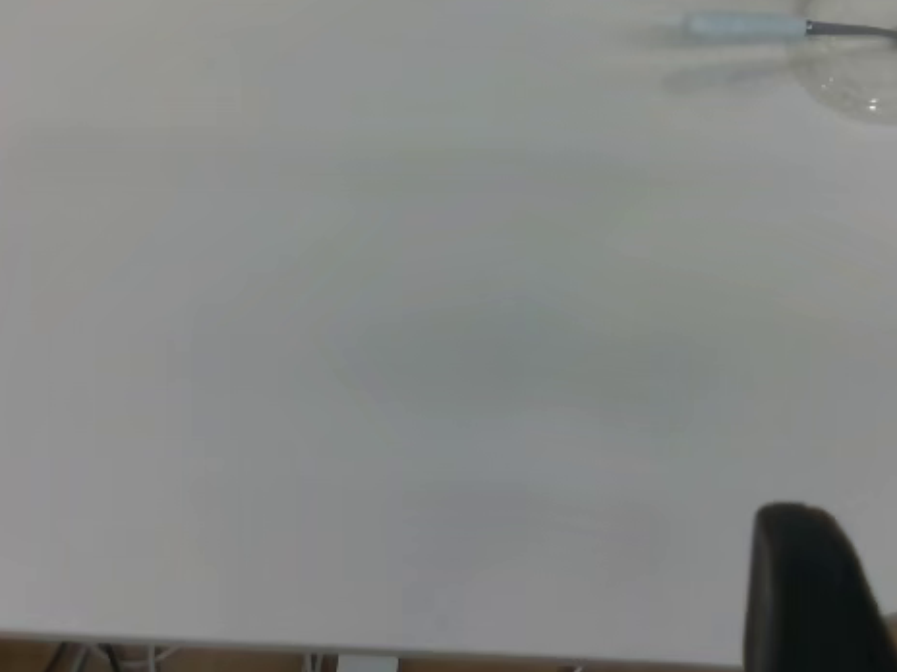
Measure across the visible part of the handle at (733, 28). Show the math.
Real size ≈ 5.9 cm
Edges: (683, 28), (807, 28)
Size in pixels = 807 - 683 = 124 px
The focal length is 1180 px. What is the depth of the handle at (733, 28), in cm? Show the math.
Distance = focal length * real size / size in pixels = 1180 * 5.9 / 124 = 56.1 cm
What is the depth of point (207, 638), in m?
0.455
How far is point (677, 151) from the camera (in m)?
0.547
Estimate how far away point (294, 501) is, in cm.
47.9
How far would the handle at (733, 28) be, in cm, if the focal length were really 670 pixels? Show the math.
Distance = focal length * real size / size in pixels = 670 * 5.9 / 124 = 31.9 cm
